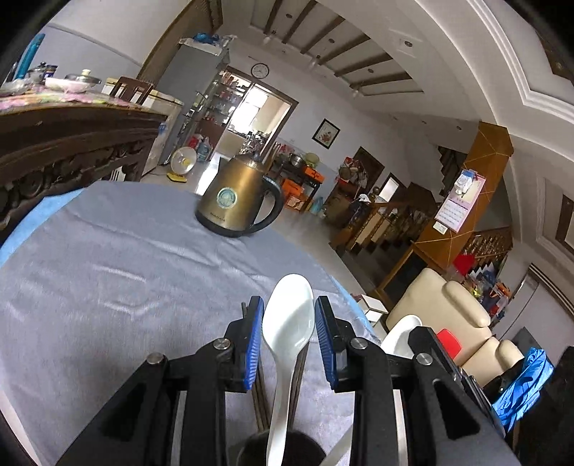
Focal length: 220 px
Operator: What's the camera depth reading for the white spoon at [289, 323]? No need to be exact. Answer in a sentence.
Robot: The distance from the camera to the white spoon at [289, 323] comes out to 5 inches.
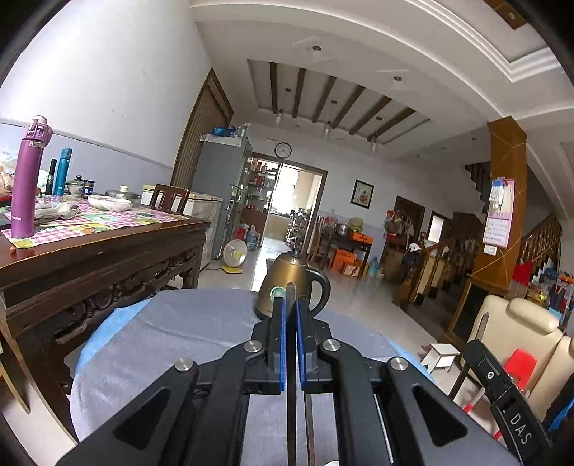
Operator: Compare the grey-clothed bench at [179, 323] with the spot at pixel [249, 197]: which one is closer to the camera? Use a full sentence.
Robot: Between the grey-clothed bench at [179, 323] and the spot at pixel [249, 197], the one more in the foreground is the grey-clothed bench at [179, 323].
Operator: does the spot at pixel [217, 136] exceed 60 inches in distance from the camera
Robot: yes
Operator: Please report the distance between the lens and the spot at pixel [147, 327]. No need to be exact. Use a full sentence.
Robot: In this image, the depth of the spot at pixel [147, 327] is roughly 16 inches.
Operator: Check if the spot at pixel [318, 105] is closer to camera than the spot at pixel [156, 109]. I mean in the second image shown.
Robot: no
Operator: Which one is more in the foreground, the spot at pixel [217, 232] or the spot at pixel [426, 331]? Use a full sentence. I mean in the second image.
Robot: Measured from the camera, the closer of the spot at pixel [217, 232] and the spot at pixel [426, 331] is the spot at pixel [426, 331].
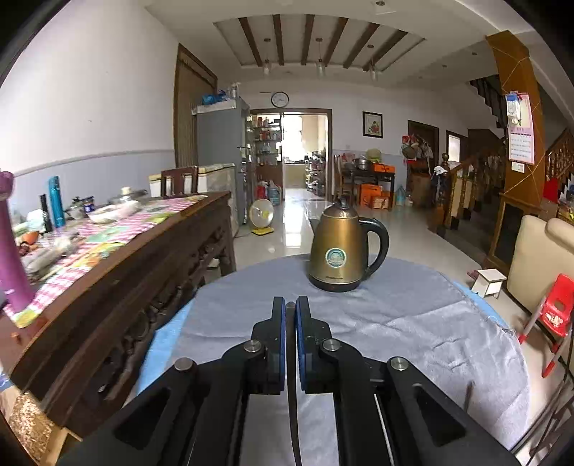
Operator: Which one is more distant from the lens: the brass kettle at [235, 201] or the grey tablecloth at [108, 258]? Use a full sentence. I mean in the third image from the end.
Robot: Looking at the brass kettle at [235, 201] and the grey tablecloth at [108, 258], the one further back is the brass kettle.
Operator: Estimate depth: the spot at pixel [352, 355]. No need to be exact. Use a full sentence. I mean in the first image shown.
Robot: The distance between the lens and the spot at pixel [352, 355] is 3 inches.
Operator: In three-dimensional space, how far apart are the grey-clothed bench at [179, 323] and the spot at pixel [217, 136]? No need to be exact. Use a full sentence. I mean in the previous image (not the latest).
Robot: The actual distance between the grey-clothed bench at [179, 323] and the spot at pixel [217, 136] is close to 115 inches.
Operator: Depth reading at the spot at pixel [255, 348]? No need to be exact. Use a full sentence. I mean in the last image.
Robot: The distance between the lens and the spot at pixel [255, 348] is 3 inches.
